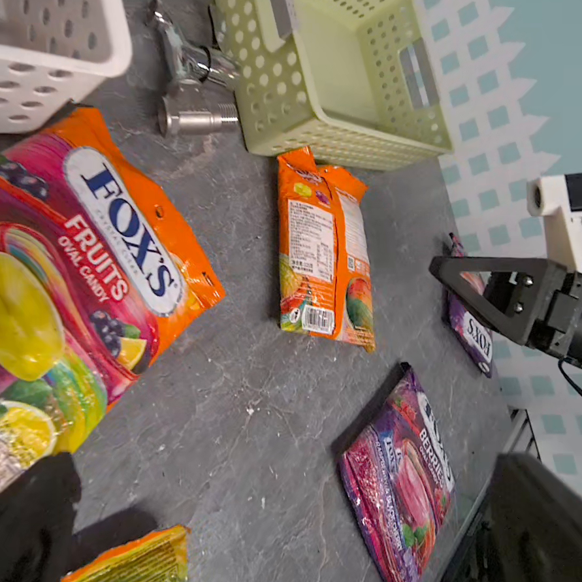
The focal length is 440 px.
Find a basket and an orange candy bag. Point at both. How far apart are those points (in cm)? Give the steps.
Basket: pixel (324, 39), depth ≈ 52.2 cm
Orange candy bag: pixel (324, 262), depth ≈ 37.0 cm
Gap across the image ≈ 24.0 cm
Depth gap = 52.2 - 37.0 = 15.2 cm
Total distance = √(gap across the image² + depth gap²) = √(24.0² + 15.2²) = 28.4 cm
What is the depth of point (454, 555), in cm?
46.0
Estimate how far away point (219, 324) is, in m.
0.306
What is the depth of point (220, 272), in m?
0.320
